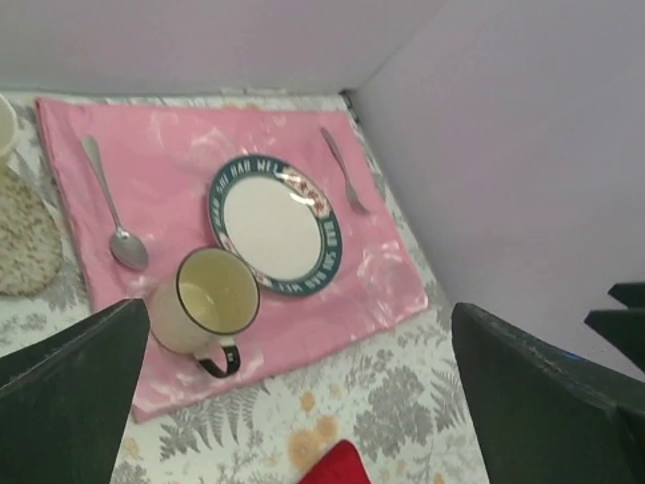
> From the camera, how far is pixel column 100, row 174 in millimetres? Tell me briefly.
It's about 563 millimetres away.
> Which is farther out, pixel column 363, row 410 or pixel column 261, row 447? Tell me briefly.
Pixel column 363, row 410 is deeper.
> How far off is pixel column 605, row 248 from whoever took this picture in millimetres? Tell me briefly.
It's 716 millimetres away.
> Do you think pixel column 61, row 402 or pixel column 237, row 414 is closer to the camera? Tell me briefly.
The closer one is pixel column 61, row 402.
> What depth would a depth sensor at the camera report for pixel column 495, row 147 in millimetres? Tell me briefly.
Around 798 millimetres.
